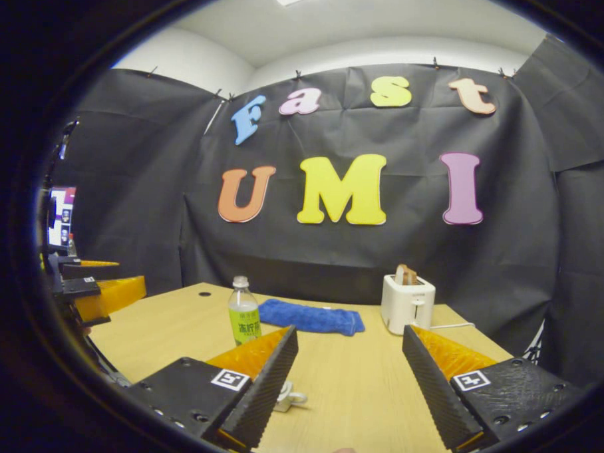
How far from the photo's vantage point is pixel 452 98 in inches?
25.82

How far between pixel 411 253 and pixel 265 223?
629mm

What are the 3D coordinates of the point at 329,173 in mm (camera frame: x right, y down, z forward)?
(107, -253, 885)

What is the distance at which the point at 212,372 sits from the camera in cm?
7.0

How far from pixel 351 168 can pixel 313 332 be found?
2.279 ft

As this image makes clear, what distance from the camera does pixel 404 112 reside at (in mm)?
767

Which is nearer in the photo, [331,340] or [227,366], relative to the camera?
[227,366]

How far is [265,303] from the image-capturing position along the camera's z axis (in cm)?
77.5

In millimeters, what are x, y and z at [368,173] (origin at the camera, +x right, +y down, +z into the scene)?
(252, -240, 810)

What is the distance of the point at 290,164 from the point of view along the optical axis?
97.6 centimetres

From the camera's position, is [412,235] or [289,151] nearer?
[412,235]

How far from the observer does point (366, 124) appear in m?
0.841

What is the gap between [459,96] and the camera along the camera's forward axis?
0.636 meters

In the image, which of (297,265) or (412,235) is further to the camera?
(297,265)

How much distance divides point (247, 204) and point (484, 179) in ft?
3.327

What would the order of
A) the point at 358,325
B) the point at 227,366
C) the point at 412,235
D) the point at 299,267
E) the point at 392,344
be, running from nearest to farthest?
the point at 227,366 < the point at 392,344 < the point at 358,325 < the point at 412,235 < the point at 299,267

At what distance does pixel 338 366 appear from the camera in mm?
374

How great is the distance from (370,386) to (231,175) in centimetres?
114.8

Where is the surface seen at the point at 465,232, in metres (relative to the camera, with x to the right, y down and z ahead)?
(0.569, 0.008, 0.619)

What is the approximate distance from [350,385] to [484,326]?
63.9 centimetres

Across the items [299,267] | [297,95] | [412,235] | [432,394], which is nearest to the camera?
[432,394]

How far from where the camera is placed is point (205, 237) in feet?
3.634

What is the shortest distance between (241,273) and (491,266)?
1076 millimetres
